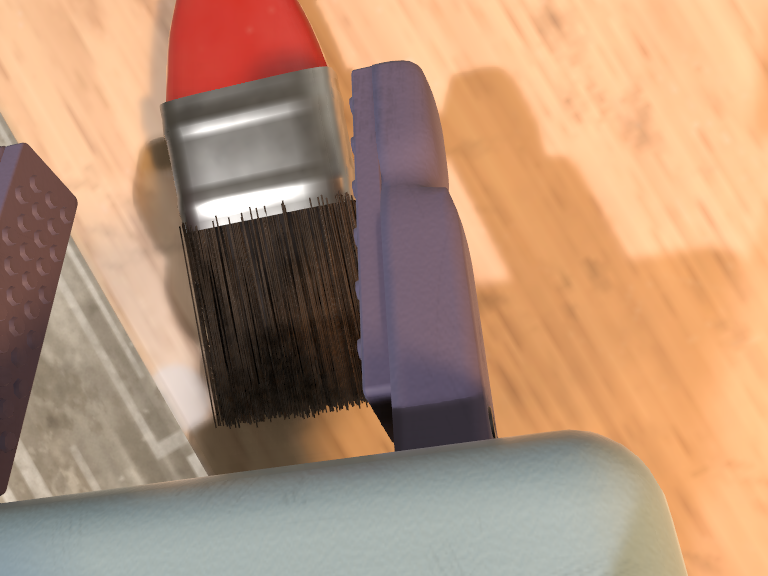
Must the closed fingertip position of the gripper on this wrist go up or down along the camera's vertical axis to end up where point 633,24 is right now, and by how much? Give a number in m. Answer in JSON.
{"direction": "up", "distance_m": 0.021}

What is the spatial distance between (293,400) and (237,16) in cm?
7.5

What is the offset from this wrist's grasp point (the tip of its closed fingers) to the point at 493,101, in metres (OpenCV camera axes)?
(0.026, -0.008, 0.026)

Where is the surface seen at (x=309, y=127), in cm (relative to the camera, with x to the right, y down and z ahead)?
(-1.4, -3.1, 13.6)

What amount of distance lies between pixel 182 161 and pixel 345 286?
0.133ft

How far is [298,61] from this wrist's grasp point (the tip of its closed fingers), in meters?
0.028

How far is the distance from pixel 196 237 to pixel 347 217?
31 millimetres

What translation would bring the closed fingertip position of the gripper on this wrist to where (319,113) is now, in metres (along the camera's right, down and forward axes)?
(-0.008, -0.004, 0.020)

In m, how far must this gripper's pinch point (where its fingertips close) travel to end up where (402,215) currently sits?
0.033

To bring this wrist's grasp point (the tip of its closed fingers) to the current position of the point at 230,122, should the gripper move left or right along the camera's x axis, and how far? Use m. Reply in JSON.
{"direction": "left", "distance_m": 0.026}

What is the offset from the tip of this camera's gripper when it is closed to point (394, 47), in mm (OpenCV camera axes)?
(6, -19, 28)

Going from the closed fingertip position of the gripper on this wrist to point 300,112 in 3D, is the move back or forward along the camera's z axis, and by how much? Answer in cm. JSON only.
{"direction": "forward", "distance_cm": 2.0}

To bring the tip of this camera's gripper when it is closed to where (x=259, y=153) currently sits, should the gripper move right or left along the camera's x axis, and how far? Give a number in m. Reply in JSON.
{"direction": "left", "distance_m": 0.020}

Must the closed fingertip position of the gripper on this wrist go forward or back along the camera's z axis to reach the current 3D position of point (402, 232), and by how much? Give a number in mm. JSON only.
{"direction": "back", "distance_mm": 27}

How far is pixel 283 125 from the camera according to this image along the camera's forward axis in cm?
13.6

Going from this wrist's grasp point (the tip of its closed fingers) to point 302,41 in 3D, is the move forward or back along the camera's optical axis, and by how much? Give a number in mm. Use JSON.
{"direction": "forward", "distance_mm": 22}

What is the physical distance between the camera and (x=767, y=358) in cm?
13.6

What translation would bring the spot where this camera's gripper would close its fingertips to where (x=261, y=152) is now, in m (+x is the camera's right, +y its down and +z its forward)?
(-0.020, 0.003, 0.022)

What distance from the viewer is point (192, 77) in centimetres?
13.9

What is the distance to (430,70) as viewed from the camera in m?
0.142
